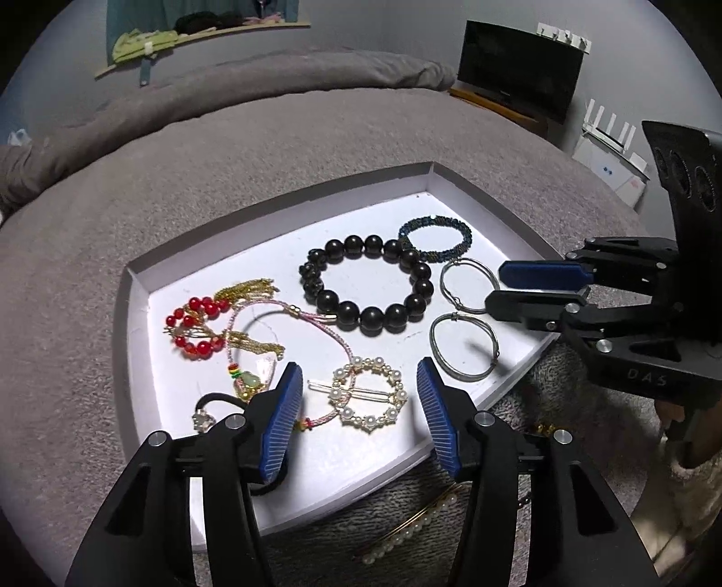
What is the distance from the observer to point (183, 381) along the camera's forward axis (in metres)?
0.137

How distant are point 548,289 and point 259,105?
668 millimetres

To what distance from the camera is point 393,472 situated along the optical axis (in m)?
0.104

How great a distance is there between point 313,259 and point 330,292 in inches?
1.32

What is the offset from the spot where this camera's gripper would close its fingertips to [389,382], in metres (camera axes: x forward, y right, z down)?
(0.017, 0.016, 0.011)

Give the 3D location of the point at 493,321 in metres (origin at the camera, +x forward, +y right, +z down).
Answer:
(0.176, 0.091, 0.015)

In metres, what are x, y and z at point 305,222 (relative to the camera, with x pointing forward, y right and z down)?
(0.222, -0.046, -0.064)

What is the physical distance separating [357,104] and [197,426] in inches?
24.99

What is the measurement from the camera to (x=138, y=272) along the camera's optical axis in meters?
0.160

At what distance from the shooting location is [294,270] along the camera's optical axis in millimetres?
196

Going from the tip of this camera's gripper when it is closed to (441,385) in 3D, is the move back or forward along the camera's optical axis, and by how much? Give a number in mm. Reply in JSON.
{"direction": "back", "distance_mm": 33}

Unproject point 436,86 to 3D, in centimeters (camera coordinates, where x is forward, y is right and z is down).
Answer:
(75.6, 27.1, -76.0)

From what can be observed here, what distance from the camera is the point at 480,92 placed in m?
1.152

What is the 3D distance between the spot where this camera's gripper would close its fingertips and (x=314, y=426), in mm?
37

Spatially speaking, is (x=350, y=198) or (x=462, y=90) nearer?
(x=350, y=198)

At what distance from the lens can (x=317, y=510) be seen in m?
0.092

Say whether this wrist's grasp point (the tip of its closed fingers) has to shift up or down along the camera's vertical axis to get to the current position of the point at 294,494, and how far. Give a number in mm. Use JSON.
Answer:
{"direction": "down", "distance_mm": 58}

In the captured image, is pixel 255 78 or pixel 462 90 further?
pixel 462 90

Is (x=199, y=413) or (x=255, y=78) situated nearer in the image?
(x=199, y=413)

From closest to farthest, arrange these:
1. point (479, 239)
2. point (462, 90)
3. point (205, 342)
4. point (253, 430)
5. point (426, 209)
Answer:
point (253, 430) → point (205, 342) → point (479, 239) → point (426, 209) → point (462, 90)

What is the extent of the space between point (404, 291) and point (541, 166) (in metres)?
0.432

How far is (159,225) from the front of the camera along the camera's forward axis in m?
0.226

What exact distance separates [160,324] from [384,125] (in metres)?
0.454

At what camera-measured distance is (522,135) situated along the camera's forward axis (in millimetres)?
517

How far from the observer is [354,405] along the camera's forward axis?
13.9 centimetres

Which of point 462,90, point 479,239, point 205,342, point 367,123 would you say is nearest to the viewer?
point 205,342

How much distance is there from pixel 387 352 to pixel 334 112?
1.653 feet
